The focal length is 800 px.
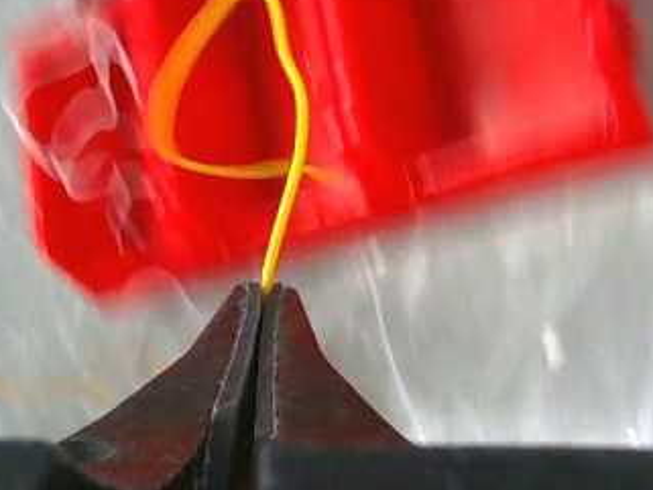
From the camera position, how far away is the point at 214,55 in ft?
1.567

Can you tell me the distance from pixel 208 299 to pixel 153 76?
0.154m

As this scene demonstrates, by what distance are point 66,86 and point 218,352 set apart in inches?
18.20

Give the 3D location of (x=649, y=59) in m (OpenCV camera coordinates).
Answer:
(0.148, -0.085, 0.368)

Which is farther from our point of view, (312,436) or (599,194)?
(599,194)

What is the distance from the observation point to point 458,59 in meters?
0.419

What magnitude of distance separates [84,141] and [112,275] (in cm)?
9.3

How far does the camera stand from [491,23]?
1.344 ft

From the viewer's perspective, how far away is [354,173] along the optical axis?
0.381m

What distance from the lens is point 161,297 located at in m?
0.549

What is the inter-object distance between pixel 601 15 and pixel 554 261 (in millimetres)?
129

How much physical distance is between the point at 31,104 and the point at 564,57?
1.092 ft

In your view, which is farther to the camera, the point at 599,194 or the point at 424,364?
the point at 424,364

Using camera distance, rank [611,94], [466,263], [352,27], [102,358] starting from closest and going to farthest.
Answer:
[611,94] < [352,27] < [466,263] < [102,358]

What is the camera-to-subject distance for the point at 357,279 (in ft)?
1.500

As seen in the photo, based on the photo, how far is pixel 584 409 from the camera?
0.381 meters

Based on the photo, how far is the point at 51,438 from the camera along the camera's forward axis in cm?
61.3

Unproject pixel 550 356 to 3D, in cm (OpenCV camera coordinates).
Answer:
(10.7, 5.3, 39.1)

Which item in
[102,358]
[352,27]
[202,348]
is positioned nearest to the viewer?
[202,348]

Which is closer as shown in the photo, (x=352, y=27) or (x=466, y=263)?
(x=352, y=27)

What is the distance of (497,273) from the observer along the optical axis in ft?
1.339

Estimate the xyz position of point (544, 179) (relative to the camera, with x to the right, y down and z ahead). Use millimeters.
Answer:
(98, -30, 366)

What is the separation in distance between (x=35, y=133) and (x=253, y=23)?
0.521 feet
